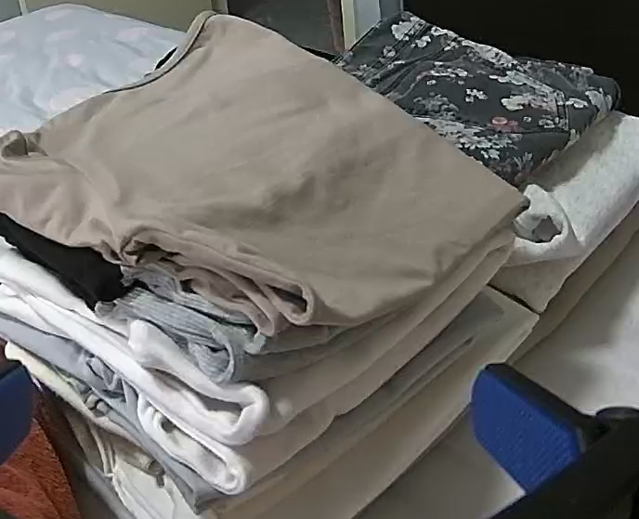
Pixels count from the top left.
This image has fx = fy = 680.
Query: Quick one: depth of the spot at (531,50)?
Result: I'd say 172.9 centimetres.
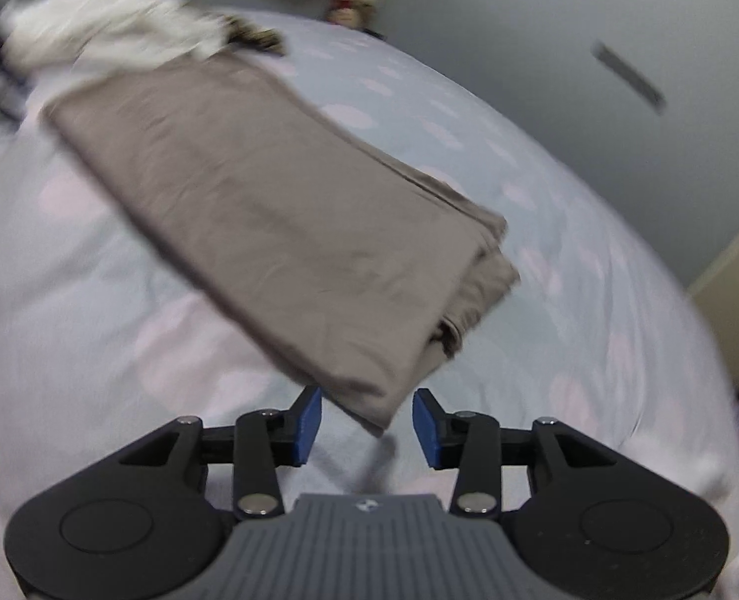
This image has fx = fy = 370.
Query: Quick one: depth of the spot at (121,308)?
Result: I'd say 15.7 centimetres.
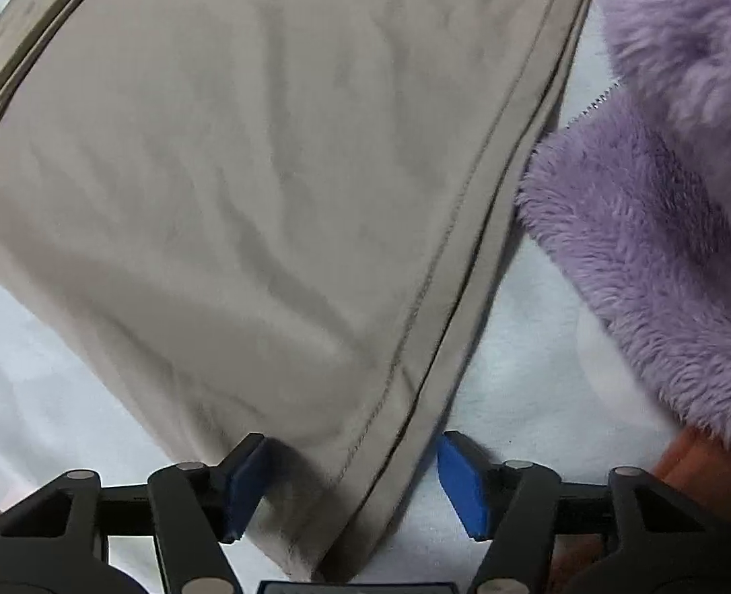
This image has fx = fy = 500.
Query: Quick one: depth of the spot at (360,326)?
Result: I'd say 15.1 centimetres.
